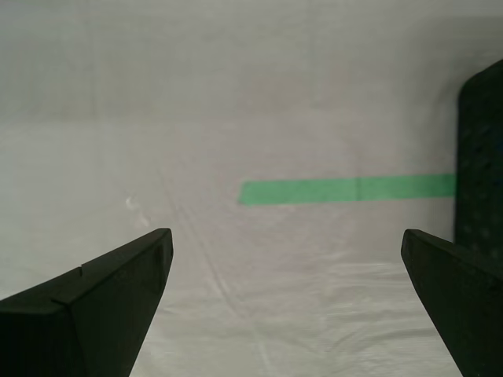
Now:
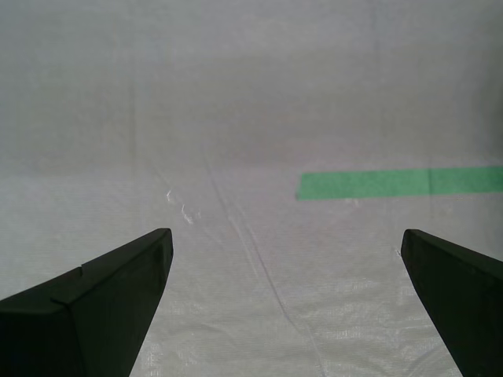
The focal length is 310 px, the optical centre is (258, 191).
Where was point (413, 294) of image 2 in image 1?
[339, 287]
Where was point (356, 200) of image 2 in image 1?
[291, 205]
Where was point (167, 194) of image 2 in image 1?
[126, 200]
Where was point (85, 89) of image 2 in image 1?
[52, 107]
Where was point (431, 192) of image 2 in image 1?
[359, 198]
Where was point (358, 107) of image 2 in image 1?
[295, 122]
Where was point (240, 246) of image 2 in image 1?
[189, 244]
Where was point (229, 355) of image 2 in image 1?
[180, 333]
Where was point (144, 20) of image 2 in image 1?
[101, 43]
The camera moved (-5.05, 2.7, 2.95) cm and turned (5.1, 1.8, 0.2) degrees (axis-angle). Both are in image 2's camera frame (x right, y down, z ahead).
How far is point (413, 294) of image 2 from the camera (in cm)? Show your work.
Match in image 1: (339, 287)
Lens distortion: small
Corrected for the turn = (339, 287) rotated by (-5.1, -1.8, -0.2) degrees = (331, 317)
Parallax in x = 331 − 413 = -82 px
Pixels from centre = 331 − 258 = 73 px
Depth = (focal length × move right − pixels from centre × move ahead) ÷ parallax = (310 × (-5.05) − 73 × 2.95) ÷ (-82) = (-1565.5 − 215.35) ÷ (-82) = -1780.85 ÷ (-82) = 21.7 cm
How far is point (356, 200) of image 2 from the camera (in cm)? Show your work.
Match in image 1: (291, 205)
Lens distortion: small
Corrected for the turn = (291, 205) rotated by (-5.1, -1.8, -0.2) degrees = (281, 233)
Parallax in x = 281 − 356 = -75 px
Pixels from centre = 281 − 258 = 23 px
Depth = (focal length × move right − pixels from centre × move ahead) ÷ parallax = (310 × (-5.05) − 23 × 2.95) ÷ (-75) = (-1565.5 − 67.85) ÷ (-75) = -1633.35 ÷ (-75) = 21.8 cm
